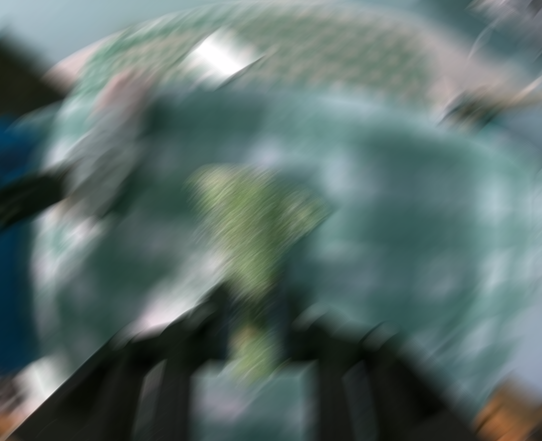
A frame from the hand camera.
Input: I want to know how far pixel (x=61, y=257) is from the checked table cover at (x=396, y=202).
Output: 0.278 m
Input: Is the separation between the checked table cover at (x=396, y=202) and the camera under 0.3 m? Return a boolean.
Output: true
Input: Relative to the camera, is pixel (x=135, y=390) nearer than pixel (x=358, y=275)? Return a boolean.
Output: true
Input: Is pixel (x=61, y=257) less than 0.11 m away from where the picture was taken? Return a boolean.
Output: false
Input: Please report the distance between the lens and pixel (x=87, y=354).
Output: 0.142 m
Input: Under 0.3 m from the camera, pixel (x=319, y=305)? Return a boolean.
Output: true
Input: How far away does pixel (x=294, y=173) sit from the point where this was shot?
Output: 0.142 m
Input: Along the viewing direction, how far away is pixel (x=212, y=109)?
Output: 0.148 m
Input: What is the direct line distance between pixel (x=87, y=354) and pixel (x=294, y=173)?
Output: 0.242 m
